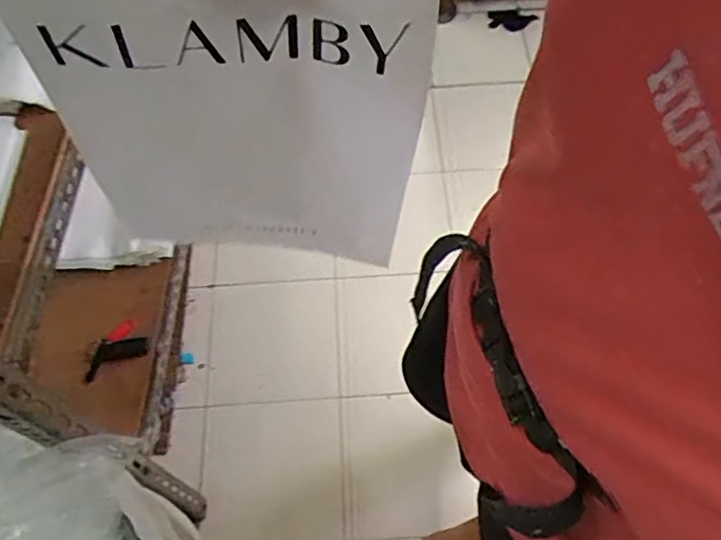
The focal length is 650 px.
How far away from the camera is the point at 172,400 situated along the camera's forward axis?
1.518m

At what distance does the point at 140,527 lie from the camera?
2.447ft

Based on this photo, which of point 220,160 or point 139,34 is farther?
point 220,160

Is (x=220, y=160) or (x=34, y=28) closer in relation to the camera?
(x=34, y=28)

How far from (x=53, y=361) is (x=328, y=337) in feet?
2.189

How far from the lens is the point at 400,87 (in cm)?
50.1

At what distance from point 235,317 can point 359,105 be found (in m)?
1.134

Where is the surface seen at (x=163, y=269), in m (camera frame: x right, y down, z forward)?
(-0.348, -0.001, 1.157)

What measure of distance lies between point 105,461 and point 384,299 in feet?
2.900

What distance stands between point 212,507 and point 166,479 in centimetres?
19.1

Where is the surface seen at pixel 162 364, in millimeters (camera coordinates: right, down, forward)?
(-344, 164, 1143)

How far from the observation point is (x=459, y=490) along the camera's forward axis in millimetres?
1374

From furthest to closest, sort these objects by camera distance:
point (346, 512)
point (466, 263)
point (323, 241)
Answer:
1. point (346, 512)
2. point (323, 241)
3. point (466, 263)

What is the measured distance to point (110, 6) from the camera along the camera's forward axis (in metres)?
0.448

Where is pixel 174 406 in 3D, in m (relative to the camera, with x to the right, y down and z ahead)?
(-0.428, 0.316, 1.517)

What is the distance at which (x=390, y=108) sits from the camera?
20.88 inches

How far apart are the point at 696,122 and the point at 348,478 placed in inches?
50.95

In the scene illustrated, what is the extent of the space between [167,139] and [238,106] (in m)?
0.076

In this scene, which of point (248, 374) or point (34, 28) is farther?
point (248, 374)

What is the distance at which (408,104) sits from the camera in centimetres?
51.6

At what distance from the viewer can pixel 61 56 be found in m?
0.493

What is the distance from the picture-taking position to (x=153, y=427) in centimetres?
108.8

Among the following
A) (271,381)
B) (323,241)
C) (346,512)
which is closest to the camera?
(323,241)
